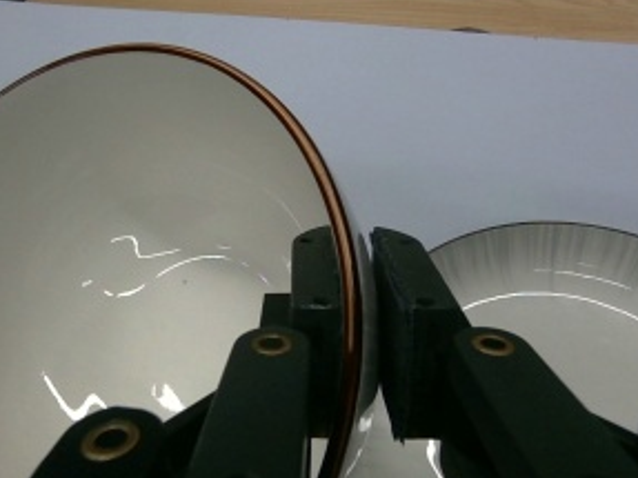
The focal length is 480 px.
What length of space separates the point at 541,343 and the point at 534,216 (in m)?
0.08

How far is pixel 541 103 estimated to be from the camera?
302mm

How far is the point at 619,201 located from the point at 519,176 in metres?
0.05

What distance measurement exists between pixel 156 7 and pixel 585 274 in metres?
0.49

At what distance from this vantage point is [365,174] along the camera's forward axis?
0.29 m

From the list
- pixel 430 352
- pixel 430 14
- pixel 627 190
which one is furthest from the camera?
pixel 430 14

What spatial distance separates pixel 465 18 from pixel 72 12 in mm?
404

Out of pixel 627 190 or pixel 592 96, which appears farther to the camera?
pixel 592 96

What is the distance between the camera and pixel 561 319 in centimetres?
21.3

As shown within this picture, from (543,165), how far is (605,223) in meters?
0.05

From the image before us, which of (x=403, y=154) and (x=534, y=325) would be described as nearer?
(x=534, y=325)

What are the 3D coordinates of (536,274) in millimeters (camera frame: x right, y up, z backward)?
(98, -16, -220)

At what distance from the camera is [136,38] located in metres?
0.45

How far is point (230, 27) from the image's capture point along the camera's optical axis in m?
0.42

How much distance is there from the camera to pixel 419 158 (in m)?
0.29

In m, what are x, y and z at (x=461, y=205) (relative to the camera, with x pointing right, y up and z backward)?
(0.078, 0.018, -0.268)

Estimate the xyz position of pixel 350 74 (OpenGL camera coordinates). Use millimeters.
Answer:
(23, 121, -354)

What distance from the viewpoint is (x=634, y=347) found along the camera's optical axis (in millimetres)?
204

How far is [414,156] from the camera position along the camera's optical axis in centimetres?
29.6

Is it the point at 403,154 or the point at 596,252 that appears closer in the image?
the point at 596,252

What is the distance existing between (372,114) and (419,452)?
21.3 cm

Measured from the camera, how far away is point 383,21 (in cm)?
41.6

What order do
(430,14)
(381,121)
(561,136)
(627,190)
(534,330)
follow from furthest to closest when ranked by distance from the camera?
1. (430,14)
2. (381,121)
3. (561,136)
4. (627,190)
5. (534,330)
